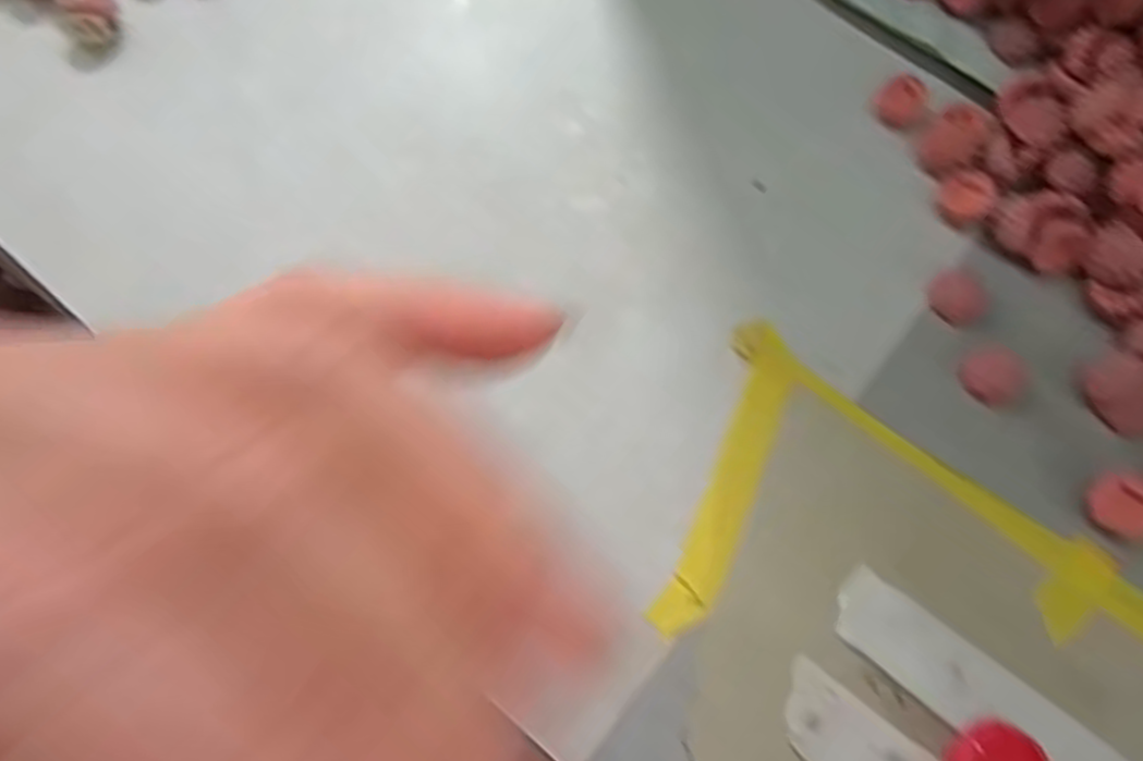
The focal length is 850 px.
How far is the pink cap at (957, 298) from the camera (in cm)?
30.9
